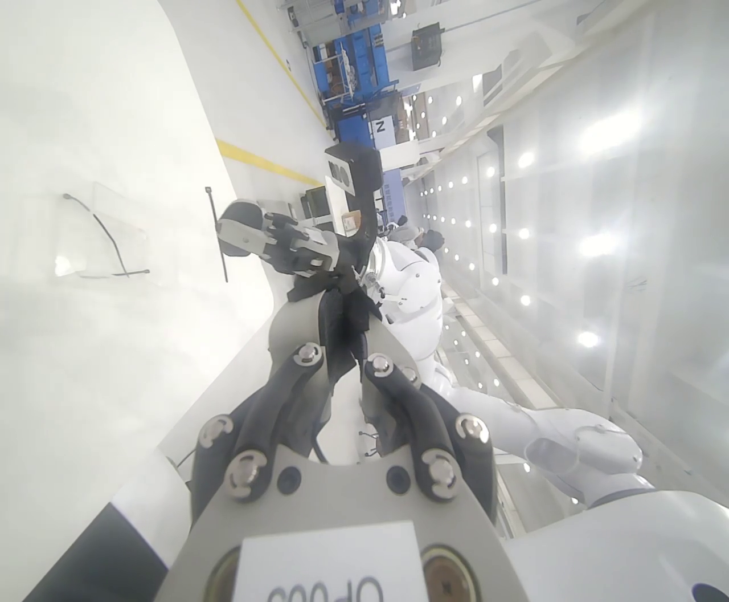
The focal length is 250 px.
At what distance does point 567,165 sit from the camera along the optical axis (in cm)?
398.2

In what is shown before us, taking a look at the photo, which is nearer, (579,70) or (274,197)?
(274,197)

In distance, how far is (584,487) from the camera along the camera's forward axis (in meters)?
0.394

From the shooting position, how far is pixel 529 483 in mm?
4308

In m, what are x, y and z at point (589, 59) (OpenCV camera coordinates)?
(3.260, -3.260, 3.458)

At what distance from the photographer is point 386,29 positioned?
13.491 feet

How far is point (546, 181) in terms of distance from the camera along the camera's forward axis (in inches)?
170.93

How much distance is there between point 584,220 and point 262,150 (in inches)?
182.83

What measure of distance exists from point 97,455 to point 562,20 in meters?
6.246

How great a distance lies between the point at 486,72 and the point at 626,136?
247.1 centimetres

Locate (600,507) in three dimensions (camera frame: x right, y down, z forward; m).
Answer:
(0.319, 0.265, 0.324)

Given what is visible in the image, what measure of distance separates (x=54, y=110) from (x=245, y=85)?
2525 millimetres

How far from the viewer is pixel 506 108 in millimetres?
4740

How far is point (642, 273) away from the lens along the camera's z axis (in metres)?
3.341

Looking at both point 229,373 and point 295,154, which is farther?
point 295,154

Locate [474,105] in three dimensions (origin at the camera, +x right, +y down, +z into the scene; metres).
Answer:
(2.502, -3.920, 5.142)

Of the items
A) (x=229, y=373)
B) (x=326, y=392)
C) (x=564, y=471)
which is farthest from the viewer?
(x=229, y=373)

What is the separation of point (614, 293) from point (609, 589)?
196.06 inches

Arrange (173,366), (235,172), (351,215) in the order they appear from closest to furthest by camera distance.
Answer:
(173,366), (235,172), (351,215)

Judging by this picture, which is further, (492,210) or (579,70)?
(492,210)

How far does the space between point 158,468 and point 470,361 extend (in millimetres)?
6107

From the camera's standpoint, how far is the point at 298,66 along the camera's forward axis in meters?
3.829

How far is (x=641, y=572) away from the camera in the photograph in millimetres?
249
